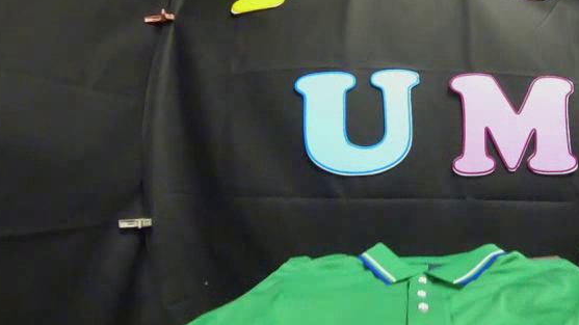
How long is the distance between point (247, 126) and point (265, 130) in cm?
5.8

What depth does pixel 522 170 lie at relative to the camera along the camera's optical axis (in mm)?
736

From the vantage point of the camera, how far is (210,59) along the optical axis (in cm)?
103.3

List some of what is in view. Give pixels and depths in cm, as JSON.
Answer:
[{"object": "black cloth wall", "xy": [224, 154], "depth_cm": 99.6}]

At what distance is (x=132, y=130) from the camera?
101.7cm

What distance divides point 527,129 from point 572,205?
28.0 centimetres

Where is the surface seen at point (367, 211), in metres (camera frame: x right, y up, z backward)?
(0.201, -0.146, -0.861)

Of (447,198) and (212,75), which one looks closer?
(447,198)

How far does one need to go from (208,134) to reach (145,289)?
1.977 ft

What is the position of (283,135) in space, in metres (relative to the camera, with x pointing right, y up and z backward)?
(-0.020, 0.084, -0.940)

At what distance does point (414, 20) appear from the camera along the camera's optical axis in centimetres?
85.4

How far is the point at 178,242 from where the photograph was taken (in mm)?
1027

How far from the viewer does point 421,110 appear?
83.3cm

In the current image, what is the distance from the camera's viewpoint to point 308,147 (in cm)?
91.6

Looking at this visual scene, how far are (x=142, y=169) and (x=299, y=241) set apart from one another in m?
0.578

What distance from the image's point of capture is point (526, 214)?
0.723m

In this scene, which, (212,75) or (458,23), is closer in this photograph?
(458,23)

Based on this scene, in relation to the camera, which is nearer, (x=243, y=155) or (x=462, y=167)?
(x=462, y=167)
